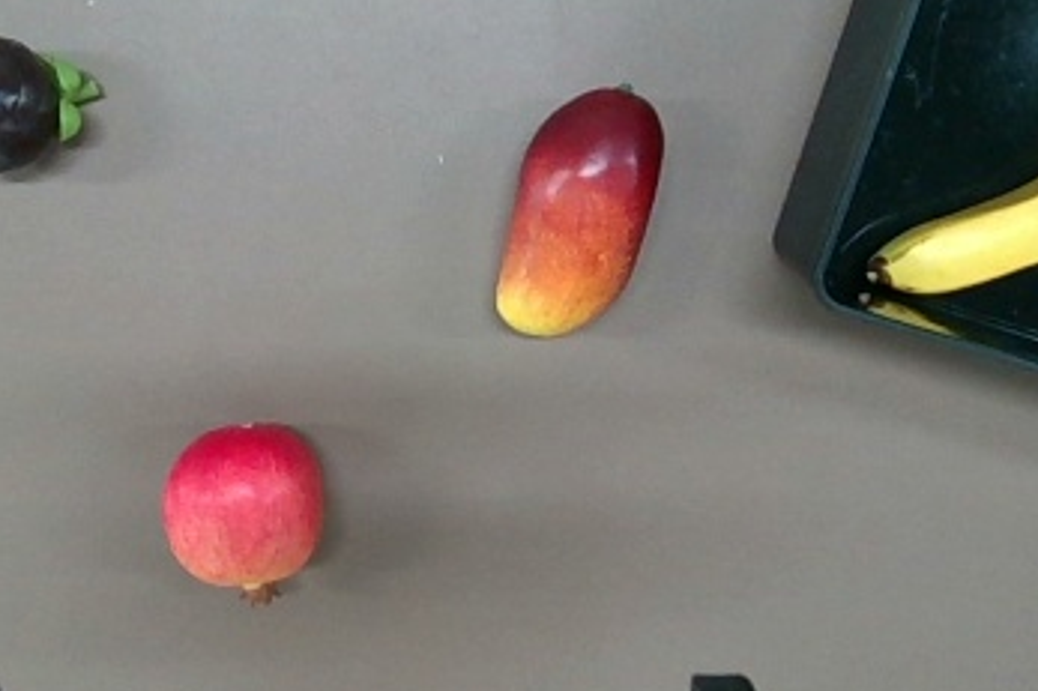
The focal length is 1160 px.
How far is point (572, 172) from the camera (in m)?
0.522
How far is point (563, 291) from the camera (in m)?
0.536
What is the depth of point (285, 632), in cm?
61.6
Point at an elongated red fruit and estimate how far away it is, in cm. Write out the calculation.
Location: (587, 172)
Endpoints: (556, 334), (607, 88)
Span in the image = √((607 - 556)² + (334 - 88)²) = 251 px
Actual span ≈ 11.7 cm
Depth = focal length × actual span / span in the image = 1160 × 11.7 / 251 = 54.1 cm
